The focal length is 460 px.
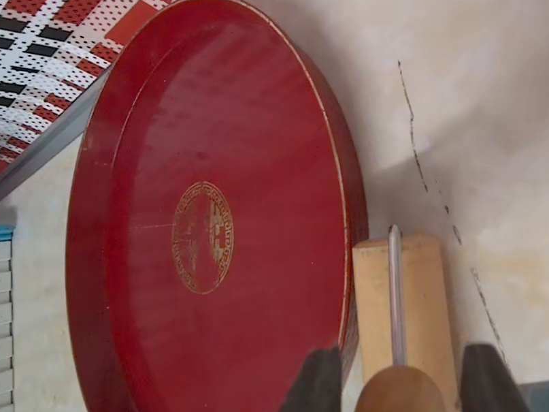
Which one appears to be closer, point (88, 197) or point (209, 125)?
point (209, 125)

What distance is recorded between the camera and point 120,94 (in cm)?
40.8

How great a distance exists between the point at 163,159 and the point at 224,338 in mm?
140

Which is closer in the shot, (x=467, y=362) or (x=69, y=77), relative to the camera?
(x=467, y=362)

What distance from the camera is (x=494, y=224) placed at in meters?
0.194

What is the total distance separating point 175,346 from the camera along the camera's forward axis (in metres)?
0.378

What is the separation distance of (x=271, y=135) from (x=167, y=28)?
0.124 meters

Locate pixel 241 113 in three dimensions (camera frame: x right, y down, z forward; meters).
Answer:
(-0.020, -0.059, 0.320)

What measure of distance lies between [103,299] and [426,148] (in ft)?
1.041

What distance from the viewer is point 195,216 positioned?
359 mm

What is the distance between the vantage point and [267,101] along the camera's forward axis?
0.301m

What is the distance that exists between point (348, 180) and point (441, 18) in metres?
0.090

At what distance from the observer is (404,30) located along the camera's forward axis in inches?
8.87

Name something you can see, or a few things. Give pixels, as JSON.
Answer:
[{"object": "rolling pin", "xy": [401, 287]}]

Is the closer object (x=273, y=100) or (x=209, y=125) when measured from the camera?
(x=273, y=100)

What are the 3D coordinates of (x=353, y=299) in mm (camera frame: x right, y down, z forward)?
(40, 42, 229)

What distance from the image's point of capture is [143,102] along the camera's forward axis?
0.407 m

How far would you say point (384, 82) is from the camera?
0.236 metres
